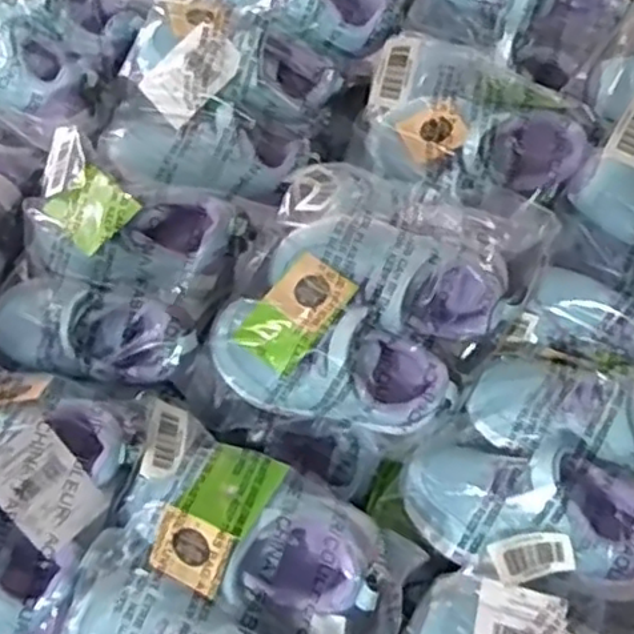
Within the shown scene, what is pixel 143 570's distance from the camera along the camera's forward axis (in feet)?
1.425

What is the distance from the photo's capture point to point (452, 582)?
0.496 m

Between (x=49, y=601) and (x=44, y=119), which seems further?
(x=44, y=119)

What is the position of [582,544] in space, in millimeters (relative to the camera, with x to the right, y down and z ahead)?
(161, 137, 496)

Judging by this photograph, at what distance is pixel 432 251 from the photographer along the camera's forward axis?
1.662 feet

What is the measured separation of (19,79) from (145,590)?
0.398m

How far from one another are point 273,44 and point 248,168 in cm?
10.7

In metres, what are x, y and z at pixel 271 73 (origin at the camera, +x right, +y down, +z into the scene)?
(-0.037, -0.194, 0.603)

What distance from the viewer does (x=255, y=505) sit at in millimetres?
468

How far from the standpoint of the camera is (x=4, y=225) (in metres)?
0.553

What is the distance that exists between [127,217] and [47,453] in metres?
0.163

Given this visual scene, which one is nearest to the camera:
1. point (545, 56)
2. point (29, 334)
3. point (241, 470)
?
point (241, 470)

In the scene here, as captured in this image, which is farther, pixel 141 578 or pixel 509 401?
pixel 509 401

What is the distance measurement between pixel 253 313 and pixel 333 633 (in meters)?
0.203

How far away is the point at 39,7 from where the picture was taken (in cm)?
61.4

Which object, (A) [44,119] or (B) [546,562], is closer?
(B) [546,562]

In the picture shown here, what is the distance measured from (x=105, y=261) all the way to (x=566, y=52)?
0.389 meters

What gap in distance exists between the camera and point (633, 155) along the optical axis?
54.5 centimetres

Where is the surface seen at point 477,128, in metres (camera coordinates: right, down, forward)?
(0.115, -0.136, 0.557)

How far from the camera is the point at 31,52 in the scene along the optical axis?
1.929 ft

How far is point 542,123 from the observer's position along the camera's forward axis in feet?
1.865

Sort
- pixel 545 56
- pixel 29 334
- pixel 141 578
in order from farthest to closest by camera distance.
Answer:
1. pixel 545 56
2. pixel 29 334
3. pixel 141 578

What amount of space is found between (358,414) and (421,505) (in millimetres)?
70
